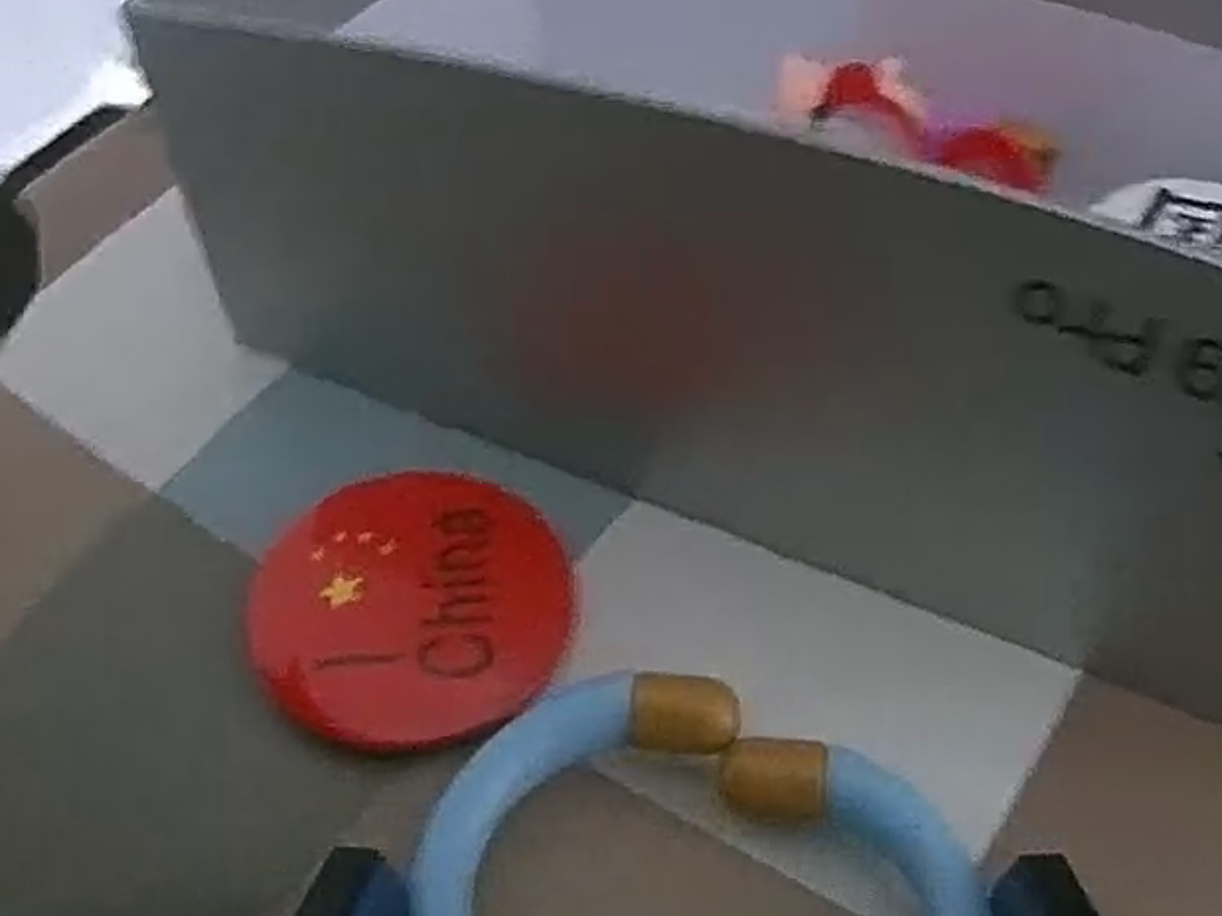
[request] Which would turn out longer in real life, the grey box seen at [490, 172] or the red round disc?
[reply] The grey box.
[request] As the camera sees it, how much left or right, up or down, and forward or back does the grey box seen at [490, 172] need to travel to get to the red round disc seen at [413, 609]? Use m.
[reply] Left 0.012 m, down 0.049 m, forward 0.017 m.
